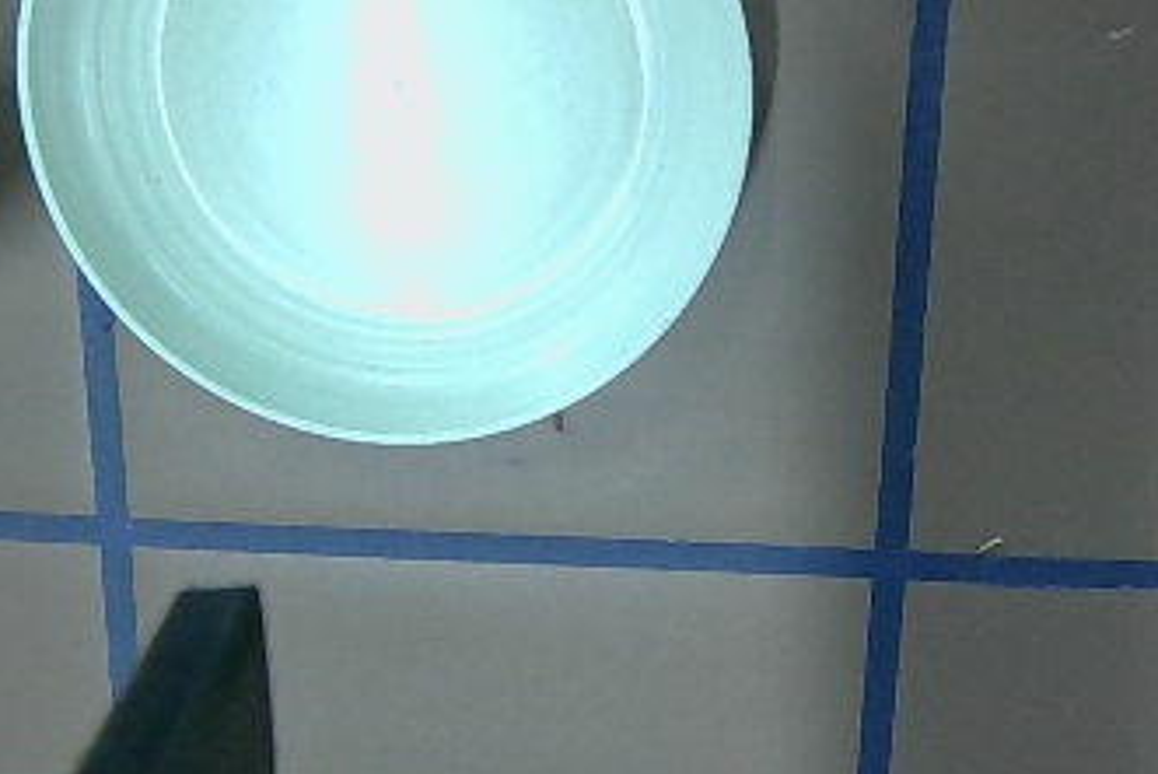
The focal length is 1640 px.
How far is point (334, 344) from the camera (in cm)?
46.9
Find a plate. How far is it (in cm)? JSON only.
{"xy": [386, 82], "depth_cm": 45.4}
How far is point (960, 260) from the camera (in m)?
0.467
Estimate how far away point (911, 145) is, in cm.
45.8
